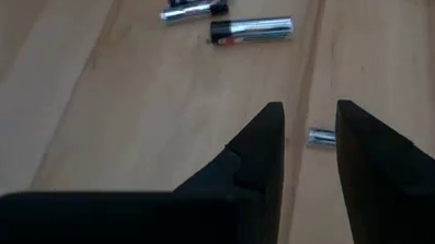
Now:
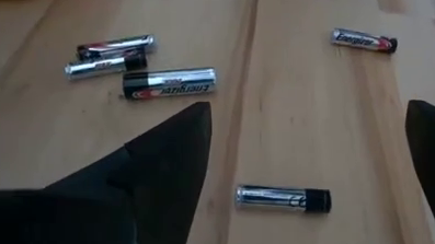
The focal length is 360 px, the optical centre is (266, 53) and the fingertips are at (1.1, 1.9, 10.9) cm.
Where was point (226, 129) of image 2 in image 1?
[300, 76]
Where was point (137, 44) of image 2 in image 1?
out of view
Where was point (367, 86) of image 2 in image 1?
out of view
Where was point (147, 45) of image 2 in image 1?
out of view
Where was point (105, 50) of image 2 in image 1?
out of view
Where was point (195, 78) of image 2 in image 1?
[273, 26]
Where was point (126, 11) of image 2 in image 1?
out of view
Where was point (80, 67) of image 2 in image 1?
[172, 13]
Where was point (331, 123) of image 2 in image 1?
[399, 73]
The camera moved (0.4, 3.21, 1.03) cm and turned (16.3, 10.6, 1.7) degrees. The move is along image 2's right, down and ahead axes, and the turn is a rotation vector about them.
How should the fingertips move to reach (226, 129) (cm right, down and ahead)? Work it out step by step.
In image 1: (300, 76)
Lens distortion: small
Corrected for the turn = (300, 76) rotated by (-16.3, -10.6, -1.7) degrees = (235, 184)
Shift in y = 184 - 129 = 55 px
Pixels from centre = 184 - 53 = 131 px
Depth = (focal length × move down - pixels from centre × move ahead) / shift = (360 × 3.21 - 131 × 1.03) / 55 = (1155.6 - 134.93) / 55 = 1020.67 / 55 = 18.6 cm
Right of the camera = (x - centre x) × depth / focal length = (226 - 266) × 18.6 / 360 = -2.1 cm
Down from the camera = (y - centre y) × depth / focal length = (129 - 53) × 18.6 / 360 = 3.9 cm
Offset = (right, down, depth) - fingertips = (-2.1, 3.9, 18.6) - (1.1, 1.9, 10.9) = (-3.2, 2.0, 7.7) cm
Would the fingertips close on that exact spot? no
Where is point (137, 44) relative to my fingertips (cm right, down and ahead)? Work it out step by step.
In image 1: out of view, so can't triangulate
Depth ≈ 21.3 cm
Right of the camera = (x - centre x) × depth / focal length = (137 - 266) × 21.3 / 360 = -7.6 cm
Down from the camera = (y - centre y) × depth / focal length = (44 - 53) × 21.3 / 360 = -0.5 cm
Offset = (right, down, depth) - fingertips = (-7.6, -0.5, 21.3) - (1.1, 1.9, 10.9) = (-8.7, -2.4, 10.4) cm
Would the fingertips close on that exact spot? no
